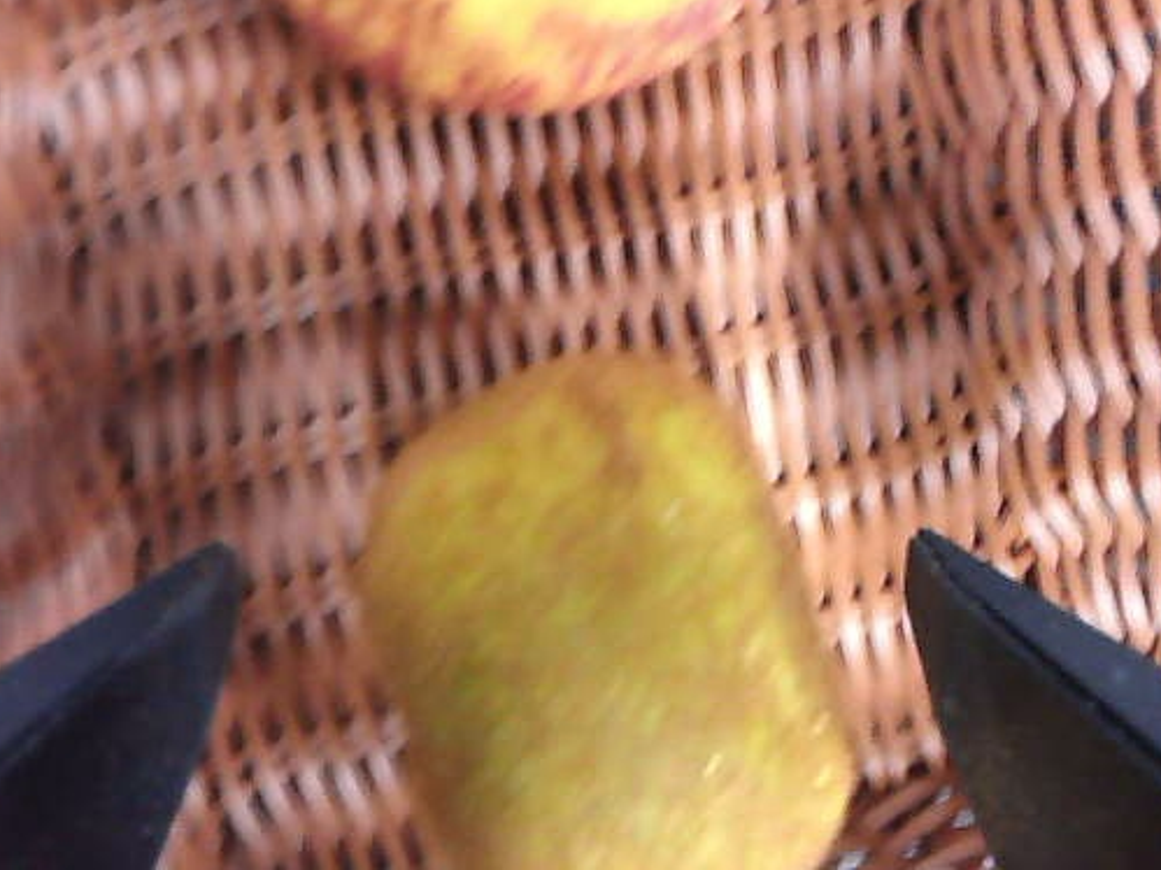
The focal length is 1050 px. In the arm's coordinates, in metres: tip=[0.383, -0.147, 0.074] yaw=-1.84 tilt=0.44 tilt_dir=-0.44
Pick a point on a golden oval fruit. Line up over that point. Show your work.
Golden oval fruit: pixel (606, 626)
Where the gripper would land: (584, 567)
Error right in the picture ~ 0.001 m
Error up in the picture ~ -0.005 m
Picture right, in the arm's axes = (cos(yaw), sin(yaw)) = (cos(-1.84), sin(-1.84)) = (-0.266, -0.964)
Picture up, in the arm's axes = (-sin(yaw), cos(yaw)) = (0.964, -0.266)
Move = error right * picture right + error up * picture up = 0.001 * (-0.266, -0.964) + (-0.005) * (0.964, -0.266) = (-0.005, 0.000) m
Target = tip + move = (0.383, -0.147) + (-0.005, 0.000) = (0.378, -0.147) m
Length of the move = sqrt((-0.005)**2 + 0.000**2) = 0.005 m
Lined up before moving (within 0.02 m)? 0.005 < 0.02, so yes
